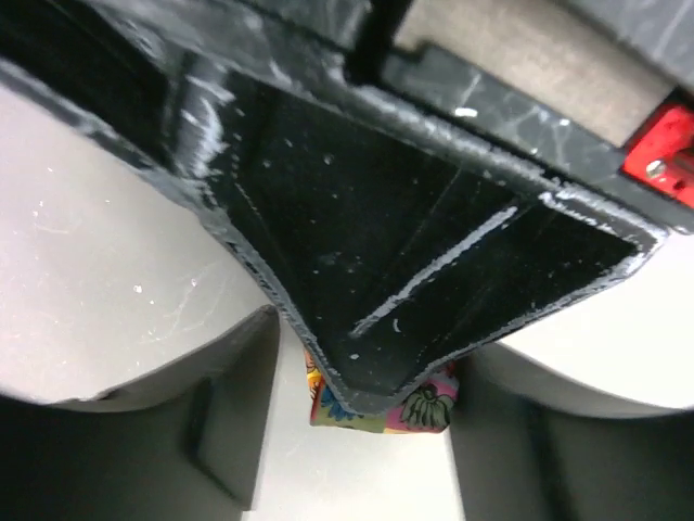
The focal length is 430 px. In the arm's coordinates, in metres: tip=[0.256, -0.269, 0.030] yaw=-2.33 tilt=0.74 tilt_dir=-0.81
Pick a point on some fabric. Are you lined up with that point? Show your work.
Fabric: at (425, 411)
Going straight down, the gripper lands at: (355, 315)
Gap right in the picture ~ 0.017 m
Gap up in the picture ~ -0.015 m
Picture right, in the arm's axes = (cos(yaw), sin(yaw)) = (cos(-2.33), sin(-2.33)) = (-0.688, -0.725)
Picture up, in the arm's axes = (-sin(yaw), cos(yaw)) = (0.725, -0.688)
Move = gap right * picture right + gap up * picture up = 0.017 * (-0.688, -0.725) + (-0.015) * (0.725, -0.688) = (-0.023, -0.002) m
New position = tip + move = (0.256, -0.269) + (-0.023, -0.002) = (0.233, -0.271) m
Distance to move = sqrt((-0.023)**2 + (-0.002)**2) = 0.023 m
Lined up (within 0.02 m)? 0.023 >= 0.02, so no
